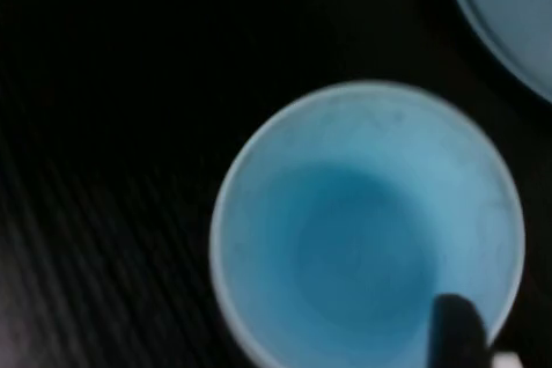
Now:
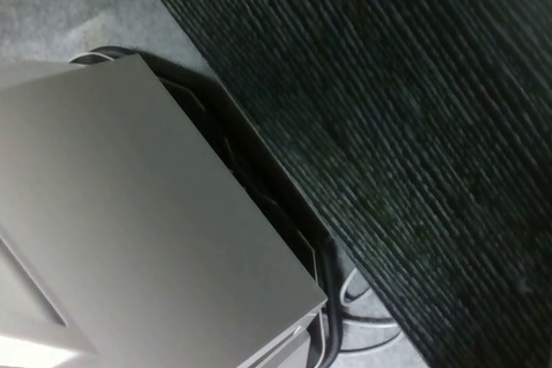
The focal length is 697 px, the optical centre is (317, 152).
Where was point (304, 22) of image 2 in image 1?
out of view
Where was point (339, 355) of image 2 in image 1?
out of view
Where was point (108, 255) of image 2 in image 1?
out of view
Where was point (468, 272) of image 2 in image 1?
out of view
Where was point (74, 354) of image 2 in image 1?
out of view
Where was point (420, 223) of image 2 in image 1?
out of view
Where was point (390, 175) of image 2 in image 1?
out of view
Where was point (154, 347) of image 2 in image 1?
out of view
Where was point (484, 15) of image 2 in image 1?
out of view
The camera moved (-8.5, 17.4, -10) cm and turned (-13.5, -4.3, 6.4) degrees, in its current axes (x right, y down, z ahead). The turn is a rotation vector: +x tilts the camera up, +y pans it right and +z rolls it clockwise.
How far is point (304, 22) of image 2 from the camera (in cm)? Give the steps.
In image 1: out of view, so can't triangulate
Estimated depth ~ 39.6 cm
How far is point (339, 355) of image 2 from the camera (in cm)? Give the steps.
In image 1: out of view, so can't triangulate
Estimated depth ~ 131.5 cm
